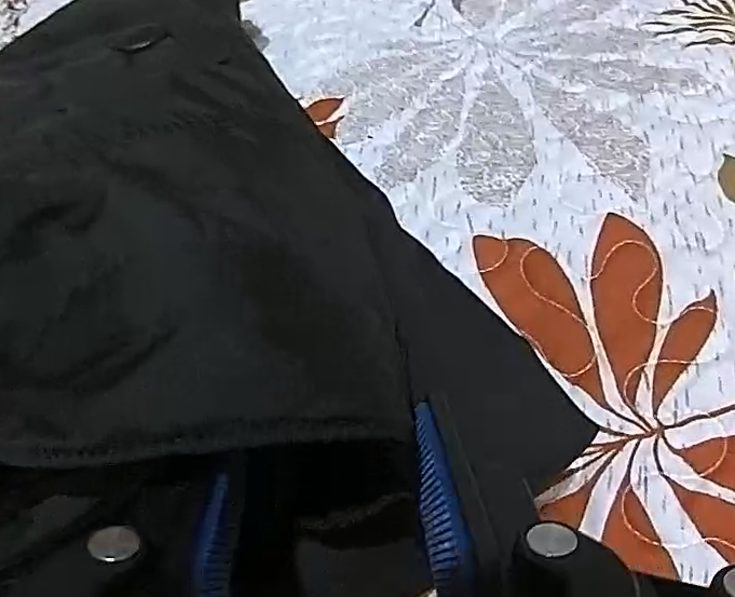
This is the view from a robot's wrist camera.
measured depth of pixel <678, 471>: 0.158 m.
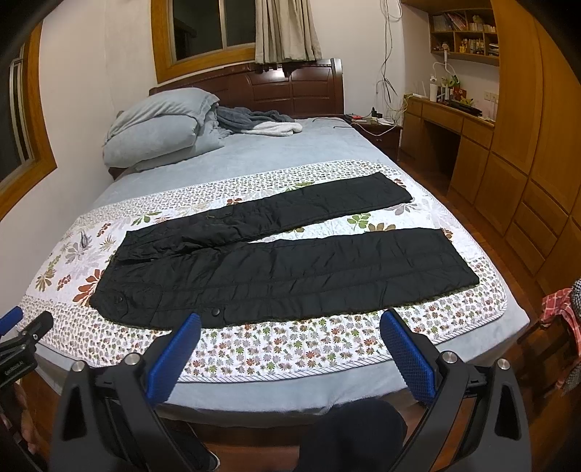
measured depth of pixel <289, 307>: 0.390 m.
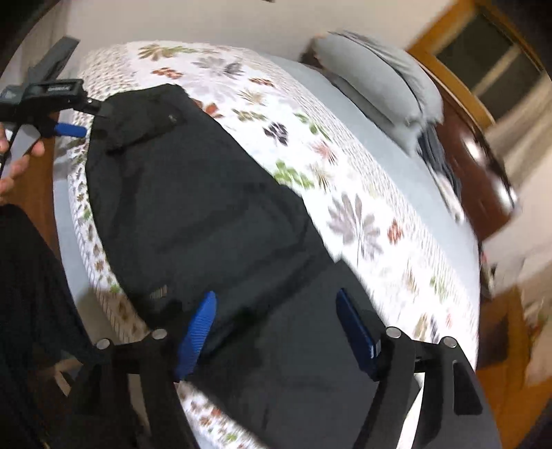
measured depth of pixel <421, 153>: 1.061 m.
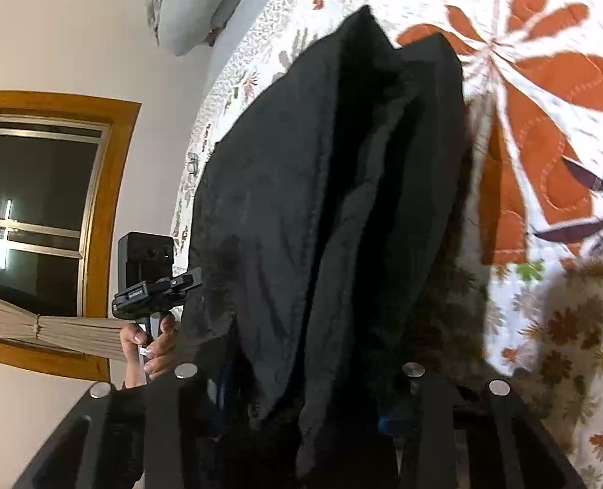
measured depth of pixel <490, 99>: 0.099 m.
